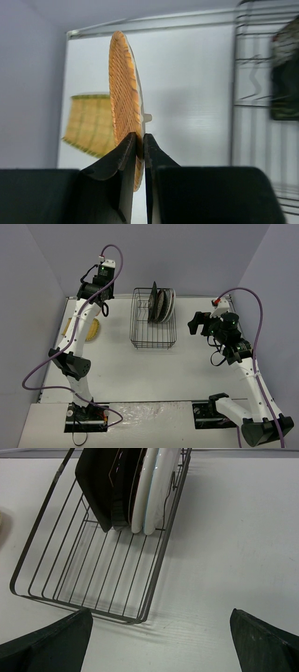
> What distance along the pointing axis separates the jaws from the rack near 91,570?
about 26 centimeters
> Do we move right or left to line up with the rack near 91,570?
left
